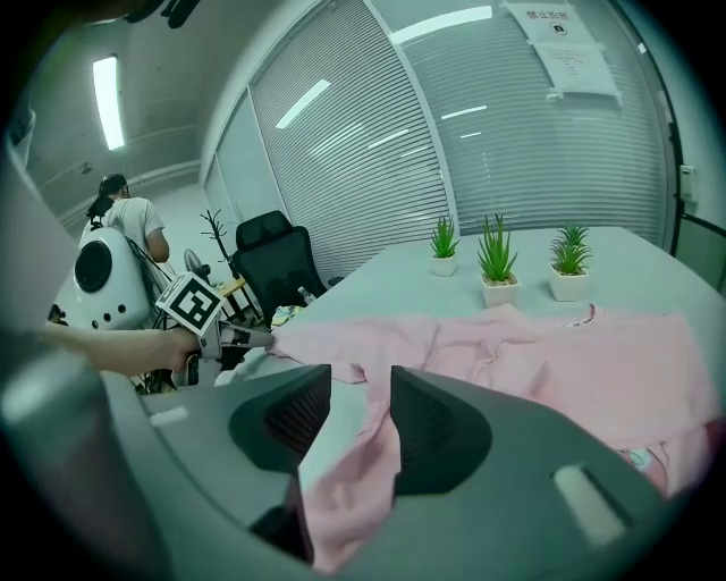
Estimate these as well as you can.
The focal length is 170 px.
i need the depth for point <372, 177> I'd say 75.5 centimeters.
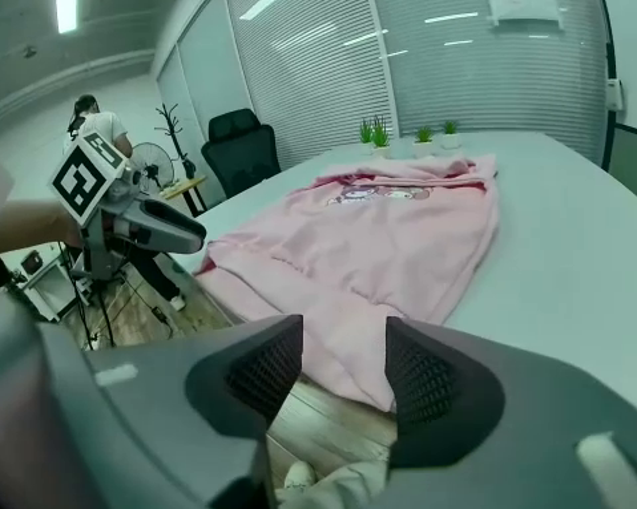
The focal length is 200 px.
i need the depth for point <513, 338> I'd say 9.7 centimeters.
